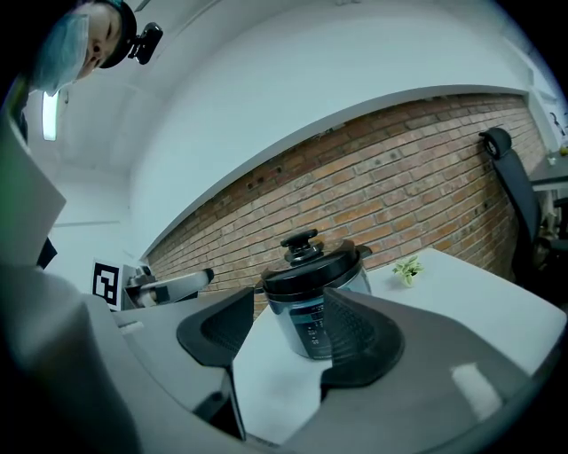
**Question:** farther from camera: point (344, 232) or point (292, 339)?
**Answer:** point (344, 232)

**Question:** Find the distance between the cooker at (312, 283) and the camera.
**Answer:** about 8.4 inches

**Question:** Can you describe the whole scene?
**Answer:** Two dark gripper fingers reach toward a cooker with a black lid on a white table, with a small green plant beside it. Behind the table is a brick wall with a white wall above it, and a dark office chair stands at the right. At the upper left, a person wearing a face mask and a head-mounted device is partly visible, and a black-and-white square marker is at the left.

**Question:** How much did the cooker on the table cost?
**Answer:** The photo can't tell me that.

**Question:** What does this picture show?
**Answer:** A wide-angle view past two dark gripper fingers shows an electric pressure cooker and a small green plant on a white table, with a brick wall behind.

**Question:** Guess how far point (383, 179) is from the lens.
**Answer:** about 19.8 inches

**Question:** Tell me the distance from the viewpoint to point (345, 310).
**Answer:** about 2.8 inches

